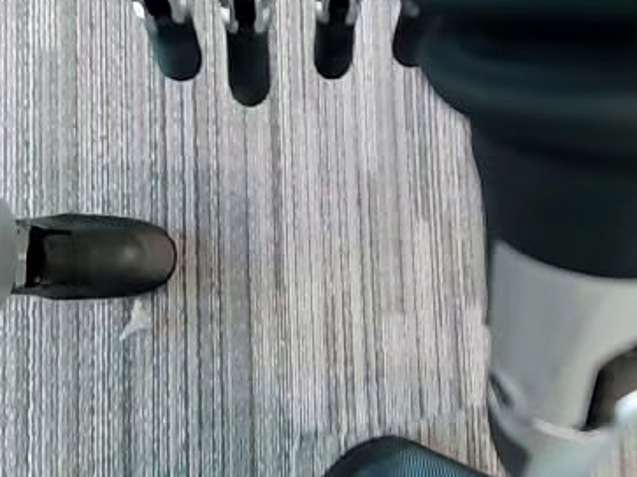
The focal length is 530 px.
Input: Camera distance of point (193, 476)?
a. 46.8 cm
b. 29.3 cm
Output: a.
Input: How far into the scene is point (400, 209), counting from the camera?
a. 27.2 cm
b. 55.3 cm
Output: b.
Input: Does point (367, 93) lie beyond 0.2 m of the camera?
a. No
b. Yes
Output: b.
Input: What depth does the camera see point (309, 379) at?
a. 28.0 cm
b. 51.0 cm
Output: b.
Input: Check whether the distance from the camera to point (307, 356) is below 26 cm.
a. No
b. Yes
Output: a.
